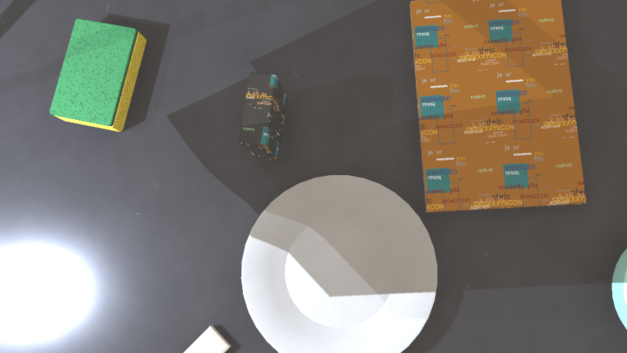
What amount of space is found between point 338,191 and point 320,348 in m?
0.161

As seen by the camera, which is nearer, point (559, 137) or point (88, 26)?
point (559, 137)

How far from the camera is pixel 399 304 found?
1.930 ft

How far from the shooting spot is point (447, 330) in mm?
589

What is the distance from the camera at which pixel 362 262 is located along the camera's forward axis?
1.980 ft

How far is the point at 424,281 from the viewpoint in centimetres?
58.2

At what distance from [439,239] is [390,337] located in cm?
11.4

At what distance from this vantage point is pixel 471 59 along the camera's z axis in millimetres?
618

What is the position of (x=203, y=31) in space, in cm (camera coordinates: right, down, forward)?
(-12.8, -16.8, 66.6)

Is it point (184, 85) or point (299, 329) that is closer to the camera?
point (299, 329)

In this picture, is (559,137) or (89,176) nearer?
(559,137)

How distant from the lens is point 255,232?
60.2cm

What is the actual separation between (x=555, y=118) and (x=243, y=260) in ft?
1.172

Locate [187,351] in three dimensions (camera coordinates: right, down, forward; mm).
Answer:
(-131, 182, 598)

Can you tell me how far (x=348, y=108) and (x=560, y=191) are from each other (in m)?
0.237

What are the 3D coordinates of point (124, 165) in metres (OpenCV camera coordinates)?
(-0.213, -0.012, 0.649)

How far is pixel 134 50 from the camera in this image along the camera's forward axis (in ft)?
2.112

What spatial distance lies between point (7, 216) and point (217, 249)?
24.8 centimetres

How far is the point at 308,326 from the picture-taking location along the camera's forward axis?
59.5 cm

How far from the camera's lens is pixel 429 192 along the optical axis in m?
0.600

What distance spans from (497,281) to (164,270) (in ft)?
1.159
